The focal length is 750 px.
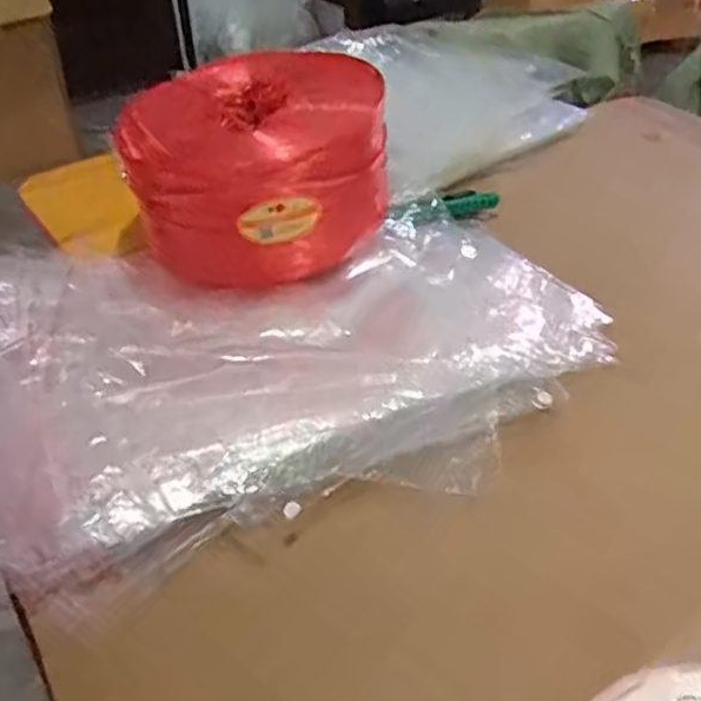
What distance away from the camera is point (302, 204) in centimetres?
65.5

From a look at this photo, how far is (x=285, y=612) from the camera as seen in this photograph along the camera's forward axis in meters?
0.51

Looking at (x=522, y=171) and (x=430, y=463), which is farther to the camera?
(x=522, y=171)

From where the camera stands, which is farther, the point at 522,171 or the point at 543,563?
the point at 522,171

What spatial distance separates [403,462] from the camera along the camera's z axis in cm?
53.6

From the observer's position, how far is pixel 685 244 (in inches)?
32.65

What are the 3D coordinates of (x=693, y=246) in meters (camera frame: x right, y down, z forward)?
(0.377, -0.114, 0.827)

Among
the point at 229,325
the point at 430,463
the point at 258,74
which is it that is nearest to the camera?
the point at 430,463

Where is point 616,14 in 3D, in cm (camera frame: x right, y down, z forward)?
(39.0, -49.2, 110.3)

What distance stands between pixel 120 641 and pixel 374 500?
0.19 meters

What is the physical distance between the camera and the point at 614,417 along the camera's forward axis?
58.8cm

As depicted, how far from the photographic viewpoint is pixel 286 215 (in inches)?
25.58

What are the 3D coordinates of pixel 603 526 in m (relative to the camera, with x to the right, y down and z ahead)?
(0.189, 0.131, 0.561)

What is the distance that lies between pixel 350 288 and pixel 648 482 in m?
0.30

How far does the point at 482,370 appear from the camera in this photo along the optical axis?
21.70 inches

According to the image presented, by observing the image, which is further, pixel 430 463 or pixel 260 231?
pixel 260 231

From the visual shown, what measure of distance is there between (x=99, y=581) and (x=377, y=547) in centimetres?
18.7

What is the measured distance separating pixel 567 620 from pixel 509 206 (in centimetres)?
44.2

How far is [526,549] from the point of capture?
55.9 centimetres

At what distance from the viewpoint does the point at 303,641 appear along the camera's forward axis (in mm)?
515

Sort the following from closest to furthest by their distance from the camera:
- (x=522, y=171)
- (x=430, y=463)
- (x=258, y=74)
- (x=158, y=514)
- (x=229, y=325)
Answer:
(x=158, y=514)
(x=430, y=463)
(x=229, y=325)
(x=258, y=74)
(x=522, y=171)

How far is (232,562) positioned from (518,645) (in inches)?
8.77

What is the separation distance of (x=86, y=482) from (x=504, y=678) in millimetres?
328
